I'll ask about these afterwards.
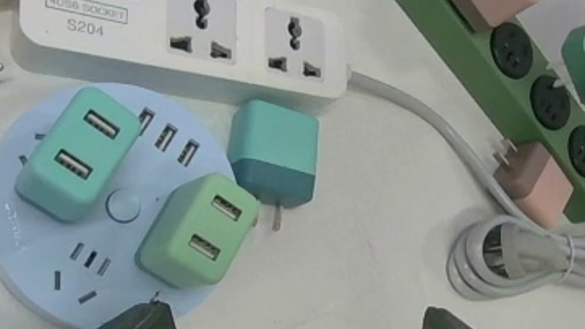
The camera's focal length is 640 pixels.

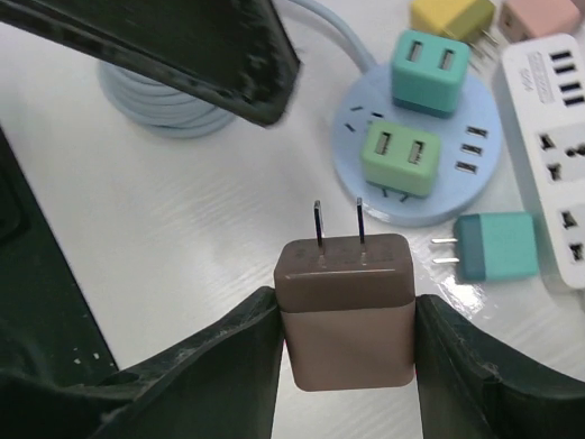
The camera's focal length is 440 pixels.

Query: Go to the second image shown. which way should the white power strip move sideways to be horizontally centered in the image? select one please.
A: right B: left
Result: B
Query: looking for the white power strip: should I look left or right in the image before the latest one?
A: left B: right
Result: A
